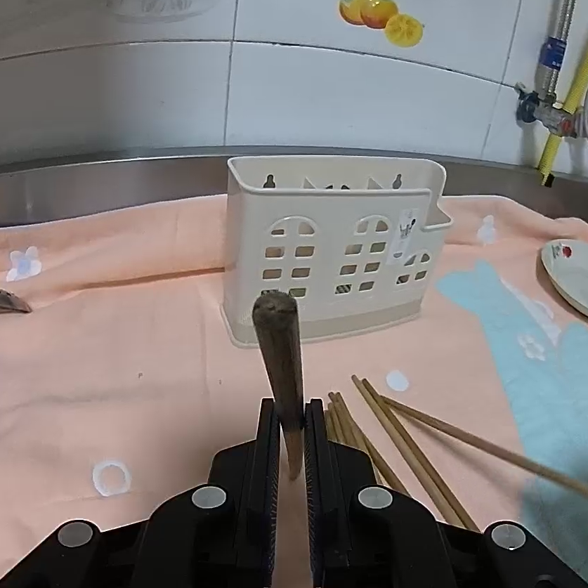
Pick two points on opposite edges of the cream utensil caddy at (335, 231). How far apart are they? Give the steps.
Real size ≈ 15.7 cm
Edge pixels: (335, 337), (336, 155)
Size in pixels = √((336 - 335)² + (337 - 155)²) = 182 px
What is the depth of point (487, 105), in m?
0.457
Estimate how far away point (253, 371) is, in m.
0.336
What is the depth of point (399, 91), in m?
0.421
